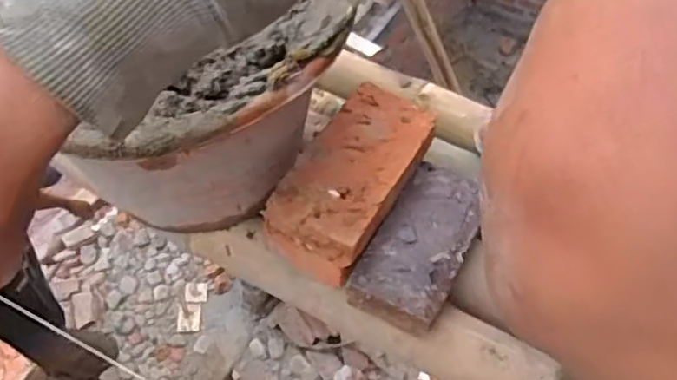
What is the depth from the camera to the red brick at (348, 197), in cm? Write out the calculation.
Edge pixels: (397, 94), (293, 264)
Physical size parallel to the image plane ≈ 16.4 cm
Size in pixels = √((397 − 293)² + (264 − 94)²) = 199 px
Focal length ≈ 650 px
Distance = focal length × physical size / size in pixels = 650 × 16.4 / 199 = 53.6 cm
